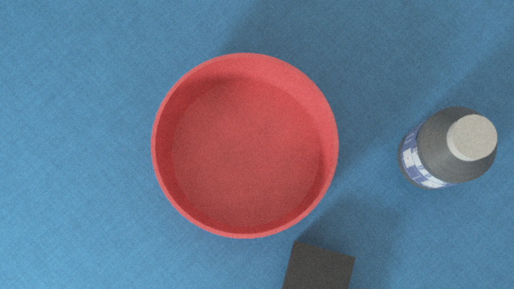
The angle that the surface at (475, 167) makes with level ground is 57 deg.
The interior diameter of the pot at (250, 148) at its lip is 13.5 cm.
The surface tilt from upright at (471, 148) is 90 deg.
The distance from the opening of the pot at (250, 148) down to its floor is 4.9 cm.
